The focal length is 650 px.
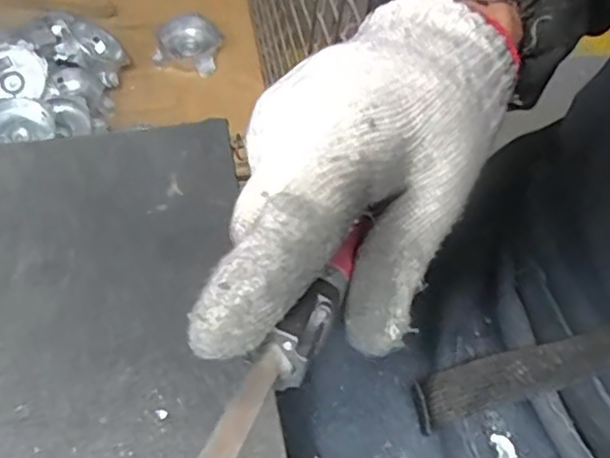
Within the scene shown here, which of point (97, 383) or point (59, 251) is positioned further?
point (59, 251)

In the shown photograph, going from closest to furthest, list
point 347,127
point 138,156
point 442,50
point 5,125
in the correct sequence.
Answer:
point 347,127, point 442,50, point 138,156, point 5,125

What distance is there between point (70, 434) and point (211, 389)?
68 millimetres

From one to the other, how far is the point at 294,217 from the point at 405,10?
129 mm

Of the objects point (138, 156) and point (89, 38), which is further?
point (89, 38)

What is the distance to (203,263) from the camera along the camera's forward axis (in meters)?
0.346

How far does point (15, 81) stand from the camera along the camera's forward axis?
1176 millimetres

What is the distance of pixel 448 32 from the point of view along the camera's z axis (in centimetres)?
27.2

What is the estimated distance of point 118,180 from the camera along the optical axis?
0.373 m

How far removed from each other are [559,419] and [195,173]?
22.9cm

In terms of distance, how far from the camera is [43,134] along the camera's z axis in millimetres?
1156

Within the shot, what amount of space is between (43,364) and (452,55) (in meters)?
0.235

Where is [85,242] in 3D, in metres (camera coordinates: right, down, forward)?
(-0.120, 0.007, 0.349)

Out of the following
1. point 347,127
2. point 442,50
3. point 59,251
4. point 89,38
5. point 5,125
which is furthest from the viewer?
point 89,38

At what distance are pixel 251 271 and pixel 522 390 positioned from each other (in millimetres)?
179

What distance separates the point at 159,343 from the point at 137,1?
4.406ft

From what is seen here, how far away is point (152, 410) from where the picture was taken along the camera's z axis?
0.302m

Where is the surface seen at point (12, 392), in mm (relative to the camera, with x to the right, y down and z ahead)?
(-140, 78, 301)

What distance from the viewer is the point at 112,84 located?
1.259m

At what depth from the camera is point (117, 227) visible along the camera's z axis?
1.170ft

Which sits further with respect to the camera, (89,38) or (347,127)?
(89,38)

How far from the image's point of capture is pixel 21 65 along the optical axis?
1195 millimetres

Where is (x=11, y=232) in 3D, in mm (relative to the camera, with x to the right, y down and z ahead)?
(-163, 2, 347)
